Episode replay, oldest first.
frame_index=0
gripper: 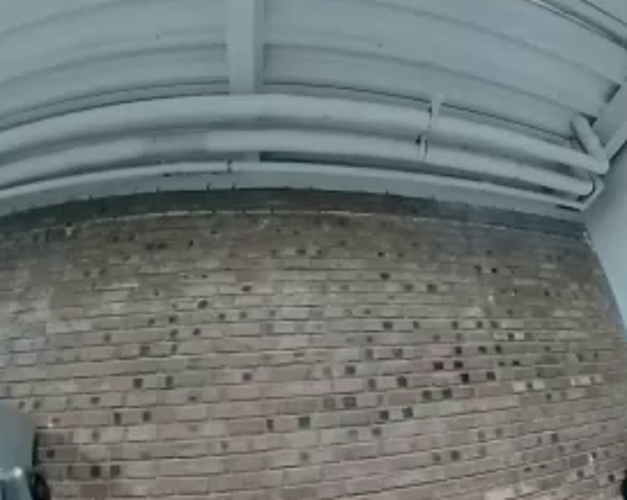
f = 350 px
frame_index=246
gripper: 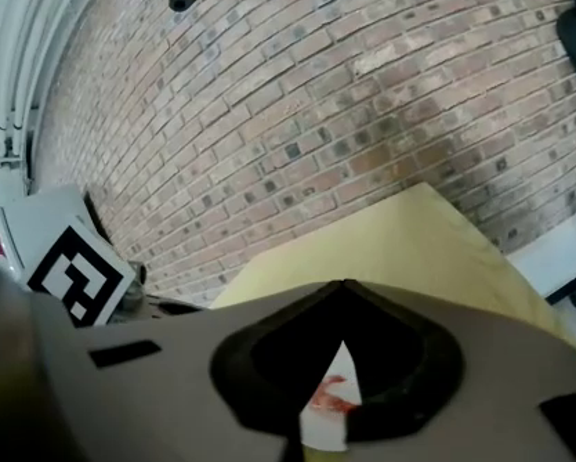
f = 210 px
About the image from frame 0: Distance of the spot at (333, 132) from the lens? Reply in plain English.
From where the picture was taken, the spot at (333, 132) is about 1.63 m away.
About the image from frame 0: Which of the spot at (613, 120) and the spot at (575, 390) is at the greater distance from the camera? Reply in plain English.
Comparing how far the spot at (613, 120) and the spot at (575, 390) are from the camera, the farther is the spot at (613, 120).
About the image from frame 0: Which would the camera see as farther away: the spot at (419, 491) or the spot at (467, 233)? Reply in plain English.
Between the spot at (467, 233) and the spot at (419, 491), the one that lies farther from the camera is the spot at (467, 233).
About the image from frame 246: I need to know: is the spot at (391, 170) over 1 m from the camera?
No
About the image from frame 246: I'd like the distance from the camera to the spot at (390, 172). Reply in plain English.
The camera sees the spot at (390, 172) at a depth of 0.50 m.
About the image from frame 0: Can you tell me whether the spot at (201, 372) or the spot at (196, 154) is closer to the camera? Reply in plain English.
Out of the spot at (201, 372) and the spot at (196, 154), closest to the camera is the spot at (201, 372).
